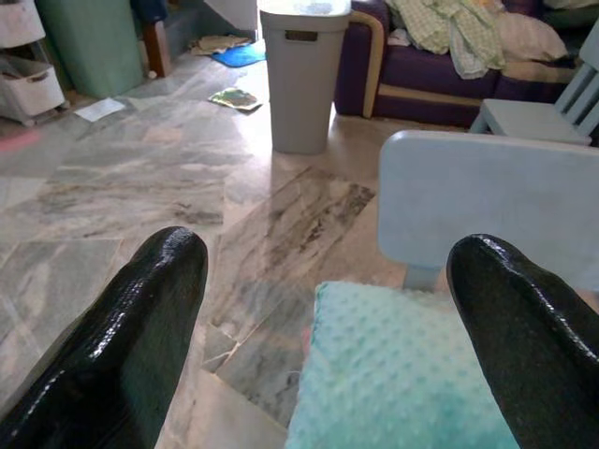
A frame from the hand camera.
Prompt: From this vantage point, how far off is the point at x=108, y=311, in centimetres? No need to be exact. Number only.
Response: 6

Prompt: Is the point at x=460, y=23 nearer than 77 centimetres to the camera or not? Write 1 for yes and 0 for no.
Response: 0

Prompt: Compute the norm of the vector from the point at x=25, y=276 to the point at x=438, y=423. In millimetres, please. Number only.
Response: 1175

